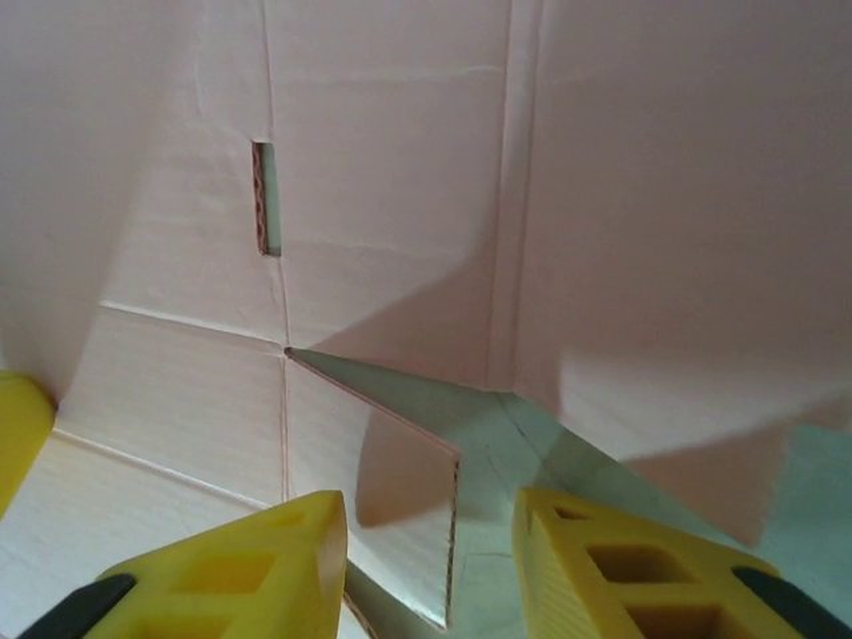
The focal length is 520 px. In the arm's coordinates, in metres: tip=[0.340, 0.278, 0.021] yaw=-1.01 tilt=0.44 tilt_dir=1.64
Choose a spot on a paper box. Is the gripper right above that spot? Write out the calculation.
Paper box: pixel (573, 205)
Spot straight below the gripper: (428, 518)
Gap right in the image ~ 0.021 m
Gap up in the image ~ 0.054 m
Image right, in the arm's axes = (cos(yaw), sin(yaw)) = (cos(-1.01), sin(-1.01)) = (0.532, -0.847)
Image up, in the arm's axes = (-sin(yaw), cos(yaw)) = (0.847, 0.532)
Move = gap right * image right + gap up * image up = 0.021 * (0.532, -0.847) + 0.054 * (0.847, 0.532) = (0.057, 0.011) m
New position = tip + move = (0.340, 0.278) + (0.057, 0.011) = (0.397, 0.289) m
Length of the move = sqrt(0.057**2 + 0.011**2) = 0.058 m
Lined up (within 0.02 m)? 0.058 >= 0.02, so no
